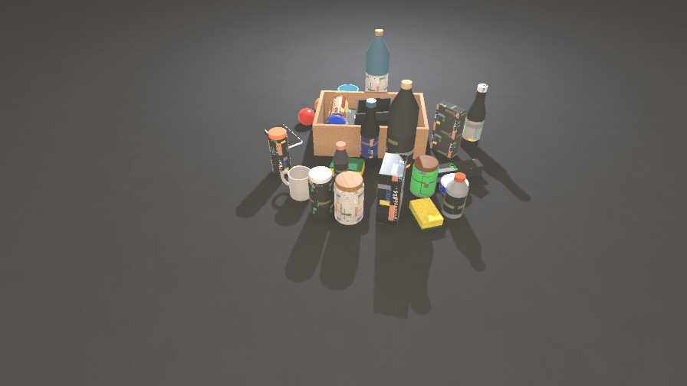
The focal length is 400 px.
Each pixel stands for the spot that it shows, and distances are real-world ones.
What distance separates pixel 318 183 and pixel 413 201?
289mm

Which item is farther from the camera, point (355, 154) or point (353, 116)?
point (353, 116)

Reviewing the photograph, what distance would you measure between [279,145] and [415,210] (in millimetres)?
453

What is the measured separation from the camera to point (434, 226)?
109.6 cm

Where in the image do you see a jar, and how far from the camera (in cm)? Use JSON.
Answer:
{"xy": [320, 191], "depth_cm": 106.4}

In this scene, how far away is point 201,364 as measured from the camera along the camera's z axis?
2.647ft

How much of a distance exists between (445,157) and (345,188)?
49.6 centimetres

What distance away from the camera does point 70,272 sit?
0.989 meters

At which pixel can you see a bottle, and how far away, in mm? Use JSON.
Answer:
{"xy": [369, 135], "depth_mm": 1238}

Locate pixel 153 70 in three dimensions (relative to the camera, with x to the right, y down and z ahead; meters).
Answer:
(-0.934, -0.606, 1.946)

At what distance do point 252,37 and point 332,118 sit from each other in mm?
1281

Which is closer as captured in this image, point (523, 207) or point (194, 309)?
point (194, 309)

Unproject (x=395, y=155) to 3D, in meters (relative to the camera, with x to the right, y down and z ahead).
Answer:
(0.140, -0.101, 1.070)

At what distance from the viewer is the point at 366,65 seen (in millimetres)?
1512

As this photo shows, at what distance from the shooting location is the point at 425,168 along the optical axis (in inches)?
44.45

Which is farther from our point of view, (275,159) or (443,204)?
(275,159)

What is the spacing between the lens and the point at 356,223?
1.109m

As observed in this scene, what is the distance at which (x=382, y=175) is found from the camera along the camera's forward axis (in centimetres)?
100.8

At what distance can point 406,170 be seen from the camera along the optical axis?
1.258m
